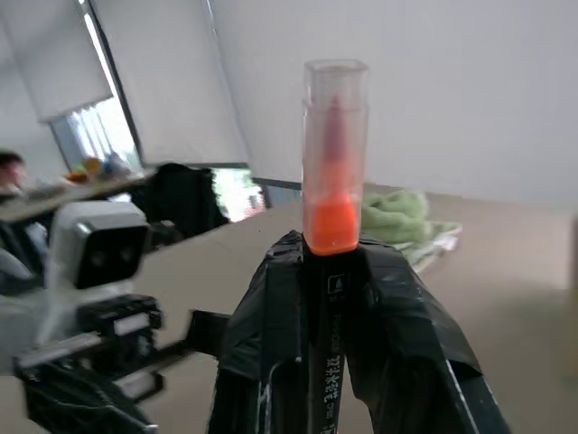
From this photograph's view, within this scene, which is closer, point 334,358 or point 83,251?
point 334,358

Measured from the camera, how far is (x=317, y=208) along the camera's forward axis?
7.1cm

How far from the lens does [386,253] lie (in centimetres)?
7.6

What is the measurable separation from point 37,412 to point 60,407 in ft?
0.058

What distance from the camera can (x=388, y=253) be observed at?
7.6cm

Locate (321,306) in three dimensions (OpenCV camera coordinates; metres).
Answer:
(0.008, 0.019, 0.077)

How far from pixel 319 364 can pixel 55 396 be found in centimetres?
12.4

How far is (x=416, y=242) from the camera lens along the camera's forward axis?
43.1cm

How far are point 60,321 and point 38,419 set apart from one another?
0.209 ft

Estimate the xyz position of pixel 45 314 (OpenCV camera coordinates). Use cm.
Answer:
(-15.5, 6.3, 22.9)

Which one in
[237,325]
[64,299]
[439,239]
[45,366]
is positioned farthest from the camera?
[439,239]

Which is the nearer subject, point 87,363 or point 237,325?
point 237,325

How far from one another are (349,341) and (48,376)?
14.4cm

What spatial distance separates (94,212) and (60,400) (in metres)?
0.096

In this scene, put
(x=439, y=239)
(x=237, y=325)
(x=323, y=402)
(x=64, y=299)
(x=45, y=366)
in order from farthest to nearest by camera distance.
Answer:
(x=439, y=239)
(x=64, y=299)
(x=45, y=366)
(x=323, y=402)
(x=237, y=325)

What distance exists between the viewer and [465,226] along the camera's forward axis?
0.496 metres

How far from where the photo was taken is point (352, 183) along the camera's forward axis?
0.231 ft

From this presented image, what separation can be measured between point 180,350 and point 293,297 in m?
0.183

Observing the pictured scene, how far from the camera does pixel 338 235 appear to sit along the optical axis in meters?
0.072

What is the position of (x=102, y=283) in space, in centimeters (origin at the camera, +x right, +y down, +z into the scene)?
(-10.5, 3.8, 20.5)

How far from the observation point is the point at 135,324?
0.203 meters

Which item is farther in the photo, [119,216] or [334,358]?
[119,216]

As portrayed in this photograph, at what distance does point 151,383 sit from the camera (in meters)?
0.206
